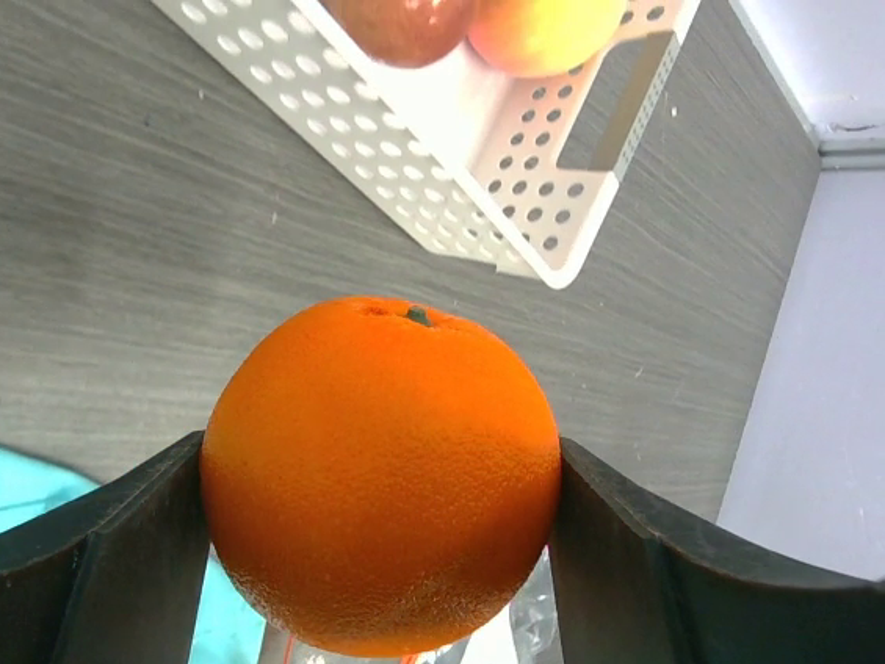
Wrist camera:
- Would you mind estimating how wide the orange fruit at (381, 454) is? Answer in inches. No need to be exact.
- 3 in
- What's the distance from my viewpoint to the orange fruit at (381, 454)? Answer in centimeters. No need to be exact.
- 10 cm
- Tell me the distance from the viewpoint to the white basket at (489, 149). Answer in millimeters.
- 332 mm
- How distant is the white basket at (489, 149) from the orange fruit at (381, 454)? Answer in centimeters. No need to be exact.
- 27 cm
